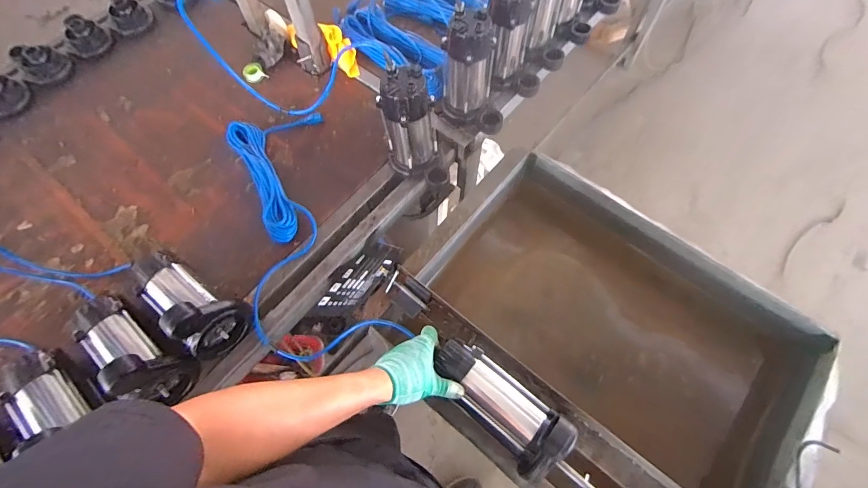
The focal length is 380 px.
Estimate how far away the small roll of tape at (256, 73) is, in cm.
105.3
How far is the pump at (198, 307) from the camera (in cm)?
70.3
